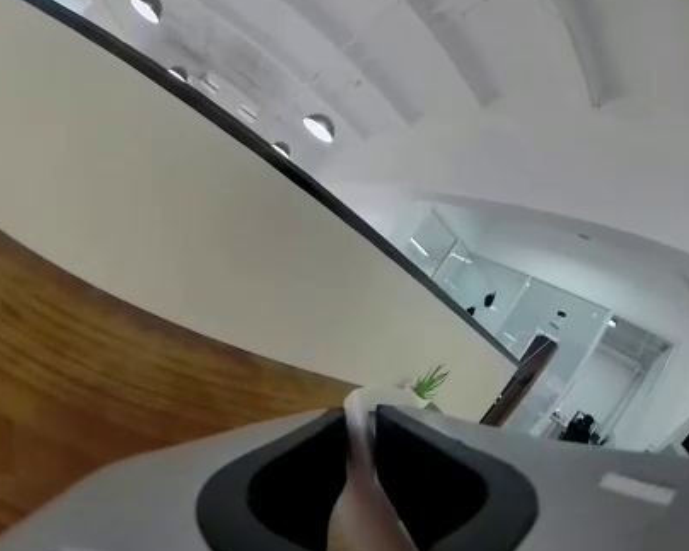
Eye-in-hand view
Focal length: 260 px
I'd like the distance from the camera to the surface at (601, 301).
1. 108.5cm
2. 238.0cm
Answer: 2. 238.0cm
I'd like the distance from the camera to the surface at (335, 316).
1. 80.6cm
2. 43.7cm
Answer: 2. 43.7cm
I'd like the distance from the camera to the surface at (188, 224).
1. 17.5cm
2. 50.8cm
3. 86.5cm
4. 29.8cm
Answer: 4. 29.8cm
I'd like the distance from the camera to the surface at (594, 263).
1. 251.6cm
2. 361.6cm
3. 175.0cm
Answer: 1. 251.6cm
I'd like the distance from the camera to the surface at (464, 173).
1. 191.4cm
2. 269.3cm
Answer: 2. 269.3cm
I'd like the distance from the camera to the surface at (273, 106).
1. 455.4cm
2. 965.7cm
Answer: 1. 455.4cm
